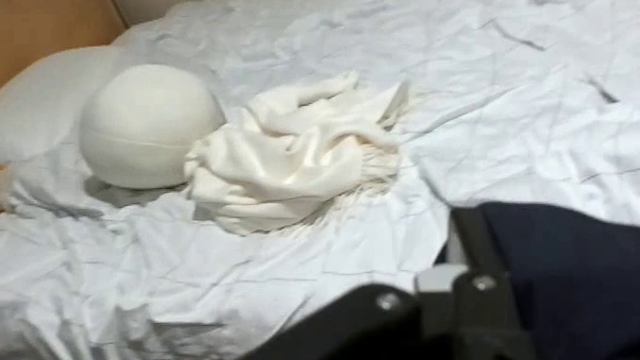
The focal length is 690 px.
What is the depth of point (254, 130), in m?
1.512
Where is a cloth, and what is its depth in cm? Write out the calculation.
Location: (309, 148)
Opposite edges: (190, 198), (406, 101)
Size in the image = sqrt((406 - 190)**2 + (198 - 101)**2) = 237 px
True size ~ 52.3 cm
Distance from the camera = focal length * true size / size in the image = 690 * 52.3 / 237 = 152.3 cm
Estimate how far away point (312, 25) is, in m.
2.143
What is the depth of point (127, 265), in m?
1.423
